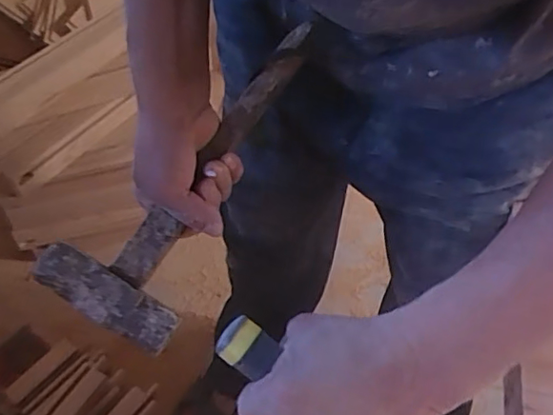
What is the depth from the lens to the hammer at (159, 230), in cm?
49.4
